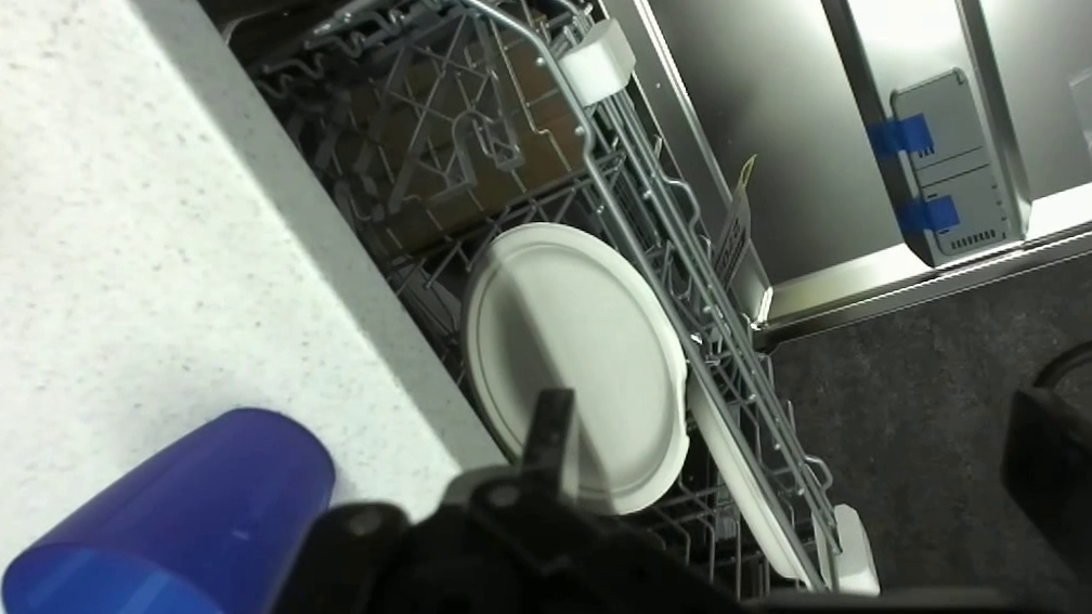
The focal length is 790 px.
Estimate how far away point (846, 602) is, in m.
0.097
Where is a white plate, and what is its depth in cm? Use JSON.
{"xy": [567, 325], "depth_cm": 46.7}
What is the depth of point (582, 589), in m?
0.089
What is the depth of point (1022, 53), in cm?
80.4
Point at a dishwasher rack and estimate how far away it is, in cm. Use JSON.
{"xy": [451, 141], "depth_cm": 39.7}
